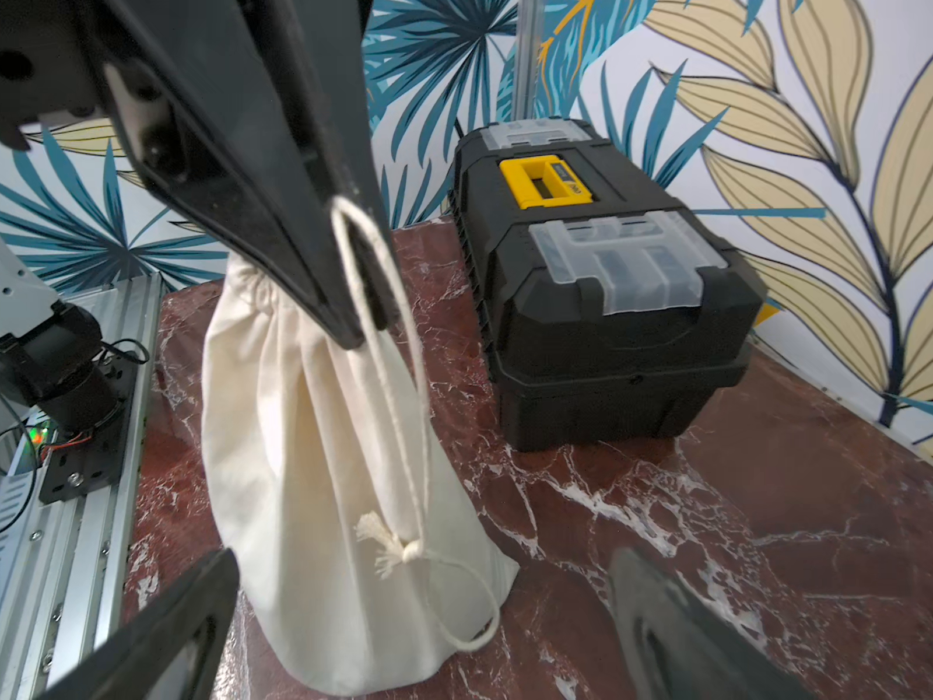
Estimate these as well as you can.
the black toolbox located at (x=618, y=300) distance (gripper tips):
9.8 inches.
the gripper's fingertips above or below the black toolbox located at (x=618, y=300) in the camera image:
Below.
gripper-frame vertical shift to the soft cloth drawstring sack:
Down: 3.5 inches.
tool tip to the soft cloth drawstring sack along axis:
1.7 inches.
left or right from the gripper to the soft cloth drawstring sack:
Left.
